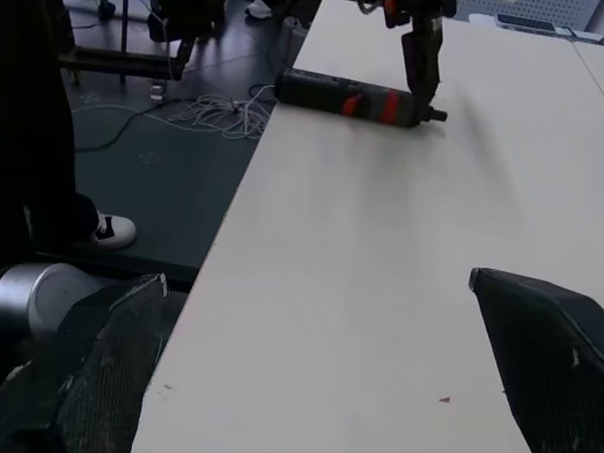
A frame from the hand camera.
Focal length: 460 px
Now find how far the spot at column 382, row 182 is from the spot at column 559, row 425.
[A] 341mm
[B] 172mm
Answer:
[A] 341mm
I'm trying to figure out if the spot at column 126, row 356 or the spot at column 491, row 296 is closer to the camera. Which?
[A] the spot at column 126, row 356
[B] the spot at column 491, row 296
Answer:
[A] the spot at column 126, row 356
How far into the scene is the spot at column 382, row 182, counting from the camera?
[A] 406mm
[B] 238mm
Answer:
[A] 406mm
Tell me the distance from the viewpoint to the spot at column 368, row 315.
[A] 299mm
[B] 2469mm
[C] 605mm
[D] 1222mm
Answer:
[A] 299mm
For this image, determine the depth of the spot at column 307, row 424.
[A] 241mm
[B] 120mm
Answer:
[A] 241mm
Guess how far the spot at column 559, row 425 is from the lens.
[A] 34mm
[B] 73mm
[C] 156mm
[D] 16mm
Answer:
[B] 73mm
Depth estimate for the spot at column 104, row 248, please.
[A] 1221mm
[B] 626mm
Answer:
[A] 1221mm
